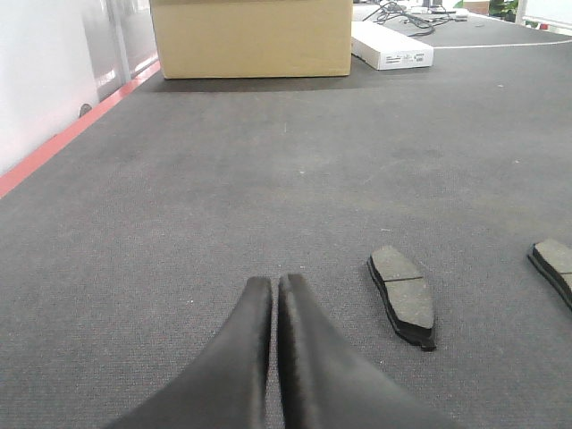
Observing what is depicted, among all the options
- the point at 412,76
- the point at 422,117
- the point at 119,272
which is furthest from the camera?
the point at 412,76

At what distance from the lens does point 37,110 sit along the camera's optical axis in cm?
75.7

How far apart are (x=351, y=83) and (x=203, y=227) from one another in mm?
653

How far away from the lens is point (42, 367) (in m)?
0.305

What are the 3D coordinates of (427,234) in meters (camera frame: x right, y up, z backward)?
(0.149, -0.038, -0.431)

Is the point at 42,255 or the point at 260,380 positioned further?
the point at 42,255

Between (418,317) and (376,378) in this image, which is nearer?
(376,378)

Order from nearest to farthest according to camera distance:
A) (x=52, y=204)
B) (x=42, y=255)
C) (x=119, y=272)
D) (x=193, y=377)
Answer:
(x=193, y=377)
(x=119, y=272)
(x=42, y=255)
(x=52, y=204)

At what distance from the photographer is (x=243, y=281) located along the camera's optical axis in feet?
1.238

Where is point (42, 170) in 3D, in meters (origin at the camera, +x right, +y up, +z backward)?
(-0.320, 0.035, -0.609)

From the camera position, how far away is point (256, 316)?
9.8 centimetres

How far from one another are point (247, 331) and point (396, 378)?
0.757 feet

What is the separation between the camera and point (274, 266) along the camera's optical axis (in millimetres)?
395

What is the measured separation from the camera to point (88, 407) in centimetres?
27.6

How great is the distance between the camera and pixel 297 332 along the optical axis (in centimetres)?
9.3

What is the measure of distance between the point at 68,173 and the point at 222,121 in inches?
11.07

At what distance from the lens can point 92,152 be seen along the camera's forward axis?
2.178 ft

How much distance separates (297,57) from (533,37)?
912 mm

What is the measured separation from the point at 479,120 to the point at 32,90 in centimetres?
74.4

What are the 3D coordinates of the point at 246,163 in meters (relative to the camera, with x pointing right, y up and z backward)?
(-0.040, 0.045, -0.605)

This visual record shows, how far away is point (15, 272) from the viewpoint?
1.320 ft

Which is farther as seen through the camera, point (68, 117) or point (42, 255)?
point (68, 117)

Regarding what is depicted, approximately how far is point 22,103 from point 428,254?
66.4 cm
